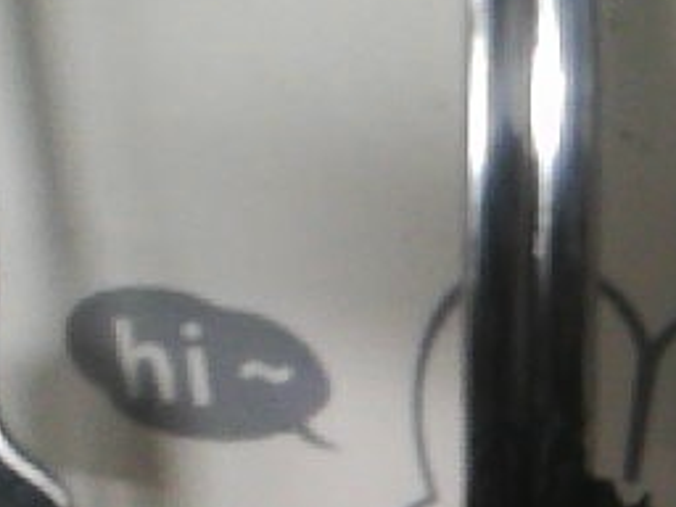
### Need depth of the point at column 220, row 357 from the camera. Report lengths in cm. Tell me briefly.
The camera sees the point at column 220, row 357 at a depth of 14.9 cm.

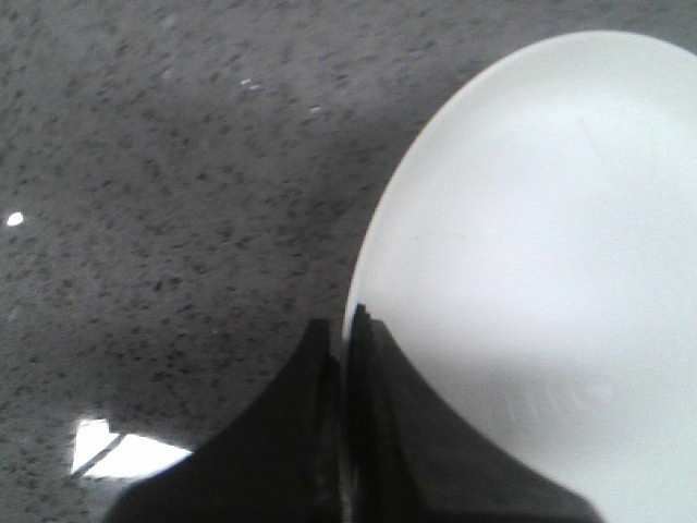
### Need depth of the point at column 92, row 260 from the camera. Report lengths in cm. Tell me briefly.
The camera sees the point at column 92, row 260 at a depth of 17.1 cm.

